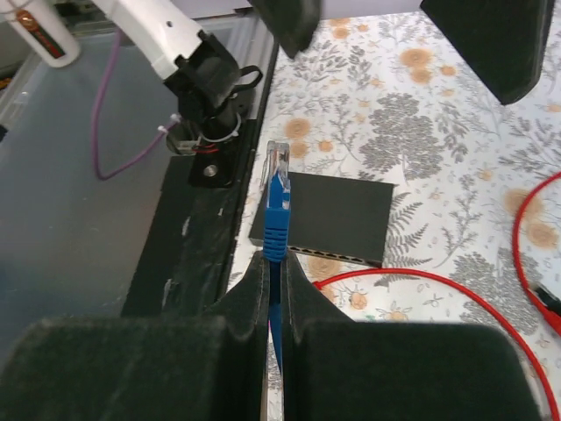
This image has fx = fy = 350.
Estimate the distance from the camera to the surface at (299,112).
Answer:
about 52.8 cm
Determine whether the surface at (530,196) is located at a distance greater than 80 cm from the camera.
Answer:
no
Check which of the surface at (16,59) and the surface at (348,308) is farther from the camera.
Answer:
the surface at (16,59)
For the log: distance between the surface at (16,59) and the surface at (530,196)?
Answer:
about 106.4 cm
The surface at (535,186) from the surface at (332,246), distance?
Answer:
about 25.0 cm
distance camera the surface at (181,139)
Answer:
about 54.5 cm
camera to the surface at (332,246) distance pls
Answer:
about 38.8 cm
